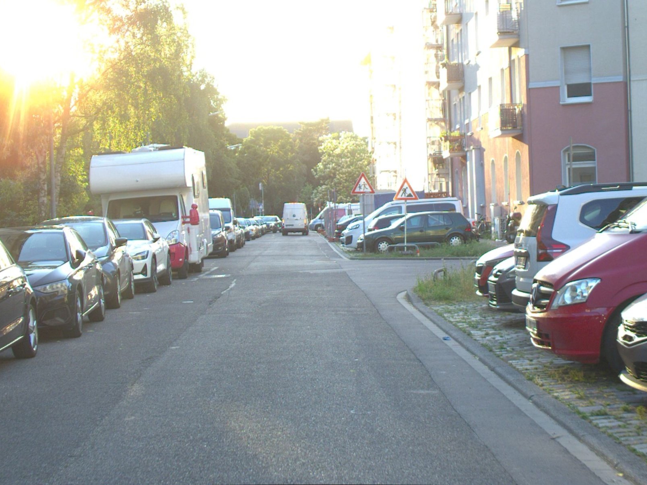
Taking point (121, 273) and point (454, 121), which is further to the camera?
point (454, 121)

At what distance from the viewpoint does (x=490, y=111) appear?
65389mm

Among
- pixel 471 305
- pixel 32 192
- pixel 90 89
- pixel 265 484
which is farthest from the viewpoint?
pixel 32 192

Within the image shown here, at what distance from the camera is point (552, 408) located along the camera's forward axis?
34.8ft

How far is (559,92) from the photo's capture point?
164ft

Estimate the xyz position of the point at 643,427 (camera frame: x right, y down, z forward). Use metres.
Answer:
(2.14, 1.24, 9.31)

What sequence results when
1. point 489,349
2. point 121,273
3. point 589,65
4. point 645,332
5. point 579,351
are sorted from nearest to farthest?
point 645,332
point 579,351
point 489,349
point 121,273
point 589,65

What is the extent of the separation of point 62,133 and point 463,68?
2833 cm

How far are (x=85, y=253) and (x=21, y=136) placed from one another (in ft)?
69.2

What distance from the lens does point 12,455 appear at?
334 inches

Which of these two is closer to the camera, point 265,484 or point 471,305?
point 265,484

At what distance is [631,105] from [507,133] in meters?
11.4

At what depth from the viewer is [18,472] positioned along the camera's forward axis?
7.94m

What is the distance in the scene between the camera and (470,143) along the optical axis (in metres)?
69.8

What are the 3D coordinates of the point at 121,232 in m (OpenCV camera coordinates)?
(-3.40, -0.17, 23.34)

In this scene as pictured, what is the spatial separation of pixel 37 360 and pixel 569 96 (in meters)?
38.3

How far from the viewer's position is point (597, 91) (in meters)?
49.9

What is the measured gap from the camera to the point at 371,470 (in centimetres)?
803

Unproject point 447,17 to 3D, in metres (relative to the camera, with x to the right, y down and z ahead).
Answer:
(7.03, -12.68, 78.49)

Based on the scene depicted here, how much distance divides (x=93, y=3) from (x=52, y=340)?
28963 mm

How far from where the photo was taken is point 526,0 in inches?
2119

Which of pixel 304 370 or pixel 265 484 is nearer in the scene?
pixel 265 484

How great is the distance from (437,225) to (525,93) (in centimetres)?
912
